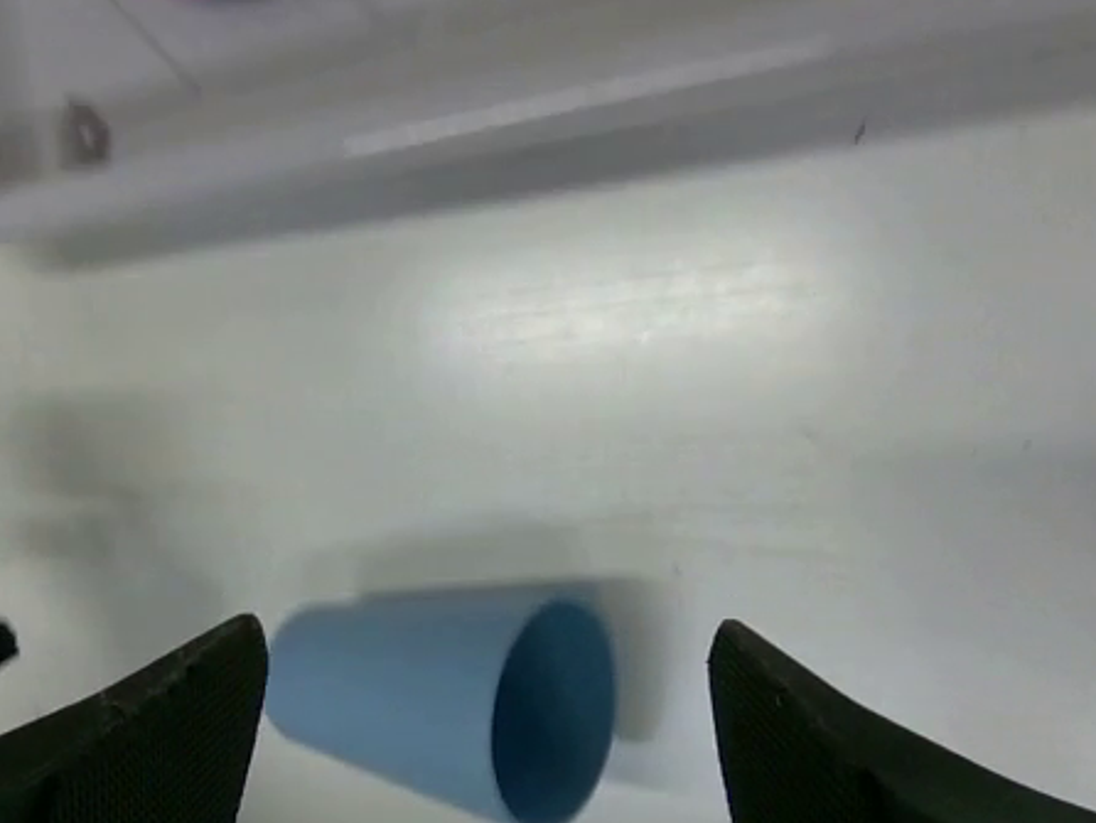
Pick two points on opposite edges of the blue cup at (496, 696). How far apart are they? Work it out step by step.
Actual size: about 14.2 cm
Edge pixels: (293, 618), (610, 740)
Apparent size = sqrt((610 - 293)^2 + (740 - 618)^2) = 340 px
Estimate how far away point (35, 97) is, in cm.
46.8
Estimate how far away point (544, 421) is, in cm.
37.8
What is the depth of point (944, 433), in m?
0.311
